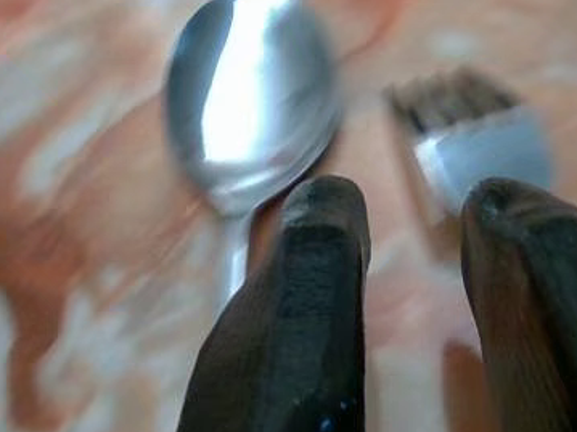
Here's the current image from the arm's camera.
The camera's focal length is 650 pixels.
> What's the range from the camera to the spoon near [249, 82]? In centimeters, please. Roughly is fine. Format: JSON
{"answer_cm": 13}
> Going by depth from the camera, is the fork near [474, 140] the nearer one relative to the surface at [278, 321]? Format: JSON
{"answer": false}
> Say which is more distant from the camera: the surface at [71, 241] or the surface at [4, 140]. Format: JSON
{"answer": "surface at [4, 140]"}
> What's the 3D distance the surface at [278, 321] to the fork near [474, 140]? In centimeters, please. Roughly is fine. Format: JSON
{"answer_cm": 8}
